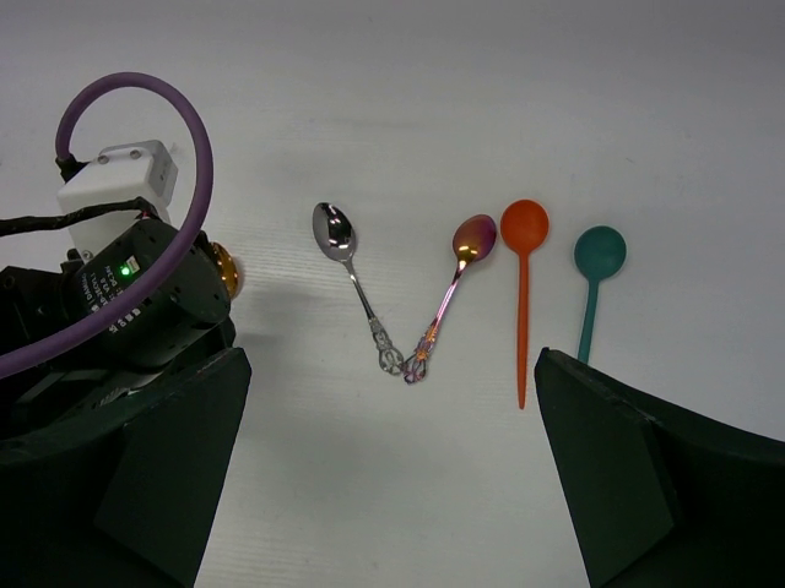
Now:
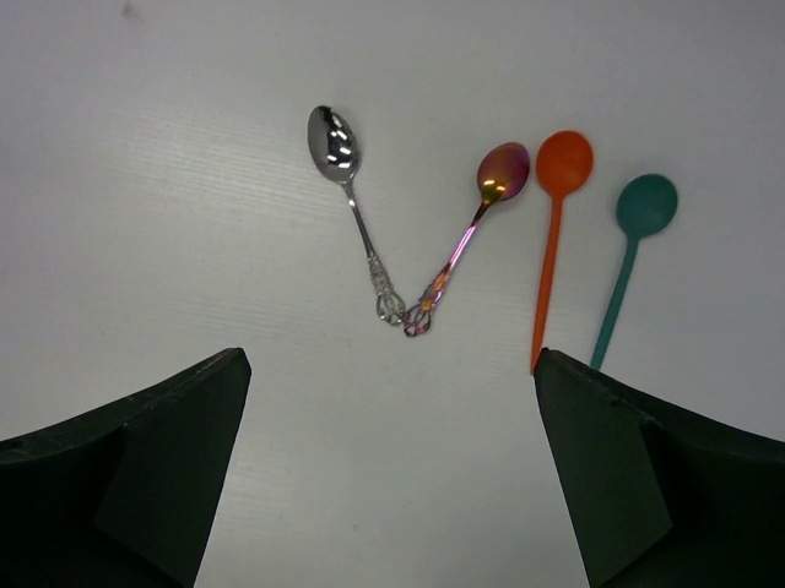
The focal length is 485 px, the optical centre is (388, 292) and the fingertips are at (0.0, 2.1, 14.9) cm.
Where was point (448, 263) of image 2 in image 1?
[435, 317]
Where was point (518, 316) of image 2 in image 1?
[502, 357]
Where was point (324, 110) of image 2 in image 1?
[324, 206]
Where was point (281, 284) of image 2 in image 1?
[297, 349]
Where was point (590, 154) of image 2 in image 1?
[545, 217]
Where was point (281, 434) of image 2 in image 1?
[303, 481]
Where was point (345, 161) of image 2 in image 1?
[344, 243]
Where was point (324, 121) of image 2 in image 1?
[324, 214]
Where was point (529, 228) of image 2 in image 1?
[502, 282]
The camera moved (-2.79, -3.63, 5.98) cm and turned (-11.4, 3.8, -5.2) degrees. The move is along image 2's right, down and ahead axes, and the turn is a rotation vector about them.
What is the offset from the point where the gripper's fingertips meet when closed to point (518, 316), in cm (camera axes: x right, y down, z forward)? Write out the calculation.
Match in image 1: (502, 357)
Lens distortion: small
Corrected for the turn = (502, 357) rotated by (11.4, -3.8, 5.2) degrees = (466, 268)
Shift in x = 466 - 518 = -52 px
Pixels from centre = 466 - 388 = 78 px
Depth = (focal length * move right - pixels from centre * move ahead) / shift = (485 * (-2.79) - 78 * 5.98) / (-52) = (-1353.15 - 466.44) / (-52) = -1819.59 / (-52) = 35.0 cm
Right of the camera = (x - centre x) * depth / focal length = (518 - 388) * 35.0 / 485 = 9.4 cm
Down from the camera = (y - centre y) * depth / focal length = (316 - 292) * 35.0 / 485 = 1.7 cm
Offset = (right, down, depth) - fingertips = (9.4, 1.7, 35.0) - (0.0, 2.1, 14.9) = (9.4, -0.4, 20.1) cm
Between the fingers? no
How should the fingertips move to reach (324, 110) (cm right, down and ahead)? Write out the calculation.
Match in image 1: (324, 206)
Lens distortion: small
Corrected for the turn = (324, 206) rotated by (11.4, -3.8, 5.2) degrees = (299, 92)
Shift in x = 299 - 324 = -25 px
Pixels from centre = 299 - 388 = -89 px
Depth = (focal length * move right - pixels from centre * move ahead) / shift = (485 * (-2.79) - (-89) * 5.98) / (-25) = (-1353.15 - (-532.22)) / (-25) = -820.93 / (-25) = 32.8 cm
Right of the camera = (x - centre x) * depth / focal length = (324 - 388) * 32.8 / 485 = -4.3 cm
Down from the camera = (y - centre y) * depth / focal length = (110 - 292) * 32.8 / 485 = -12.3 cm
Offset = (right, down, depth) - fingertips = (-4.3, -12.3, 32.8) - (0.0, 2.1, 14.9) = (-4.3, -14.4, 17.9) cm
Between the fingers? no
